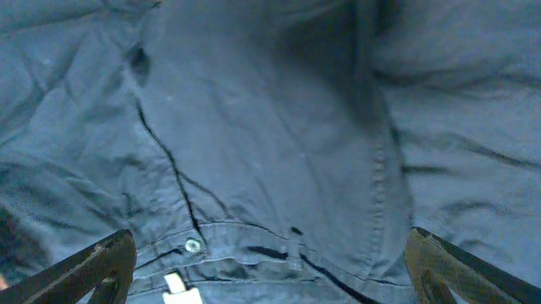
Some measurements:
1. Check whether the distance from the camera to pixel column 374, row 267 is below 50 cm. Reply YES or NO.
YES.
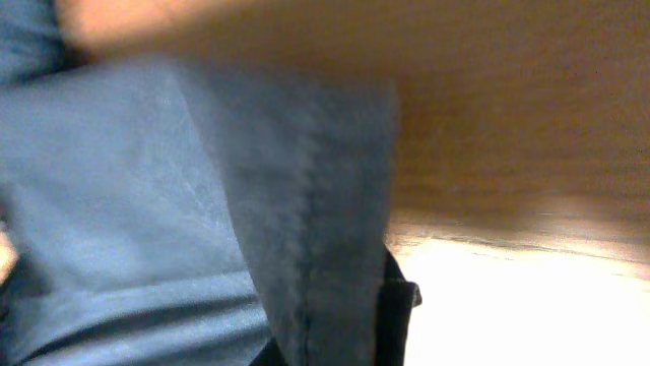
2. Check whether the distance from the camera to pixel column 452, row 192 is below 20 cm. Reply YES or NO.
YES.
